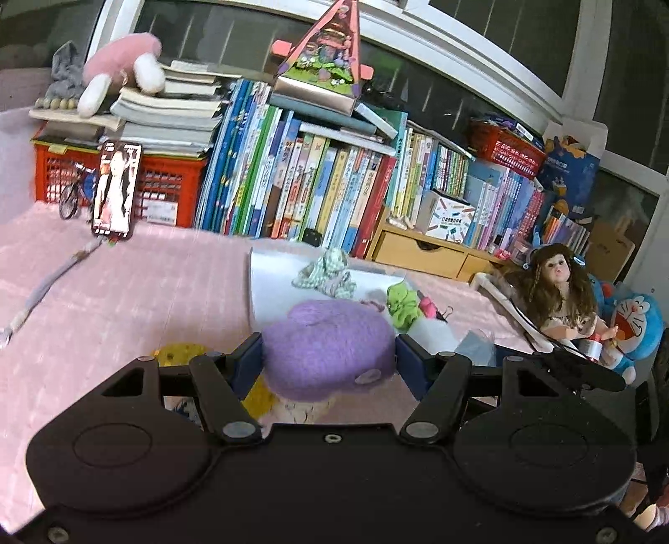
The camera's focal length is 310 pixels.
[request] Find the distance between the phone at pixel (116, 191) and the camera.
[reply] It's about 420 mm away.
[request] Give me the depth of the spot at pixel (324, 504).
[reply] Looks like 41 mm.
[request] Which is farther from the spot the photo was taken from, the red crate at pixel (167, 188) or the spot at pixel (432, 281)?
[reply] The farther one is the spot at pixel (432, 281).
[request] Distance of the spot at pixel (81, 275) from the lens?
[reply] 328 mm or so.
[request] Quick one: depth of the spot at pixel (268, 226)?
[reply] Its depth is about 638 mm.
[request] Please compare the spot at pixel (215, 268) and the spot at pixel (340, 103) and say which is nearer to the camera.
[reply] the spot at pixel (215, 268)
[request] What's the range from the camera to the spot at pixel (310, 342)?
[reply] The depth is 127 mm.
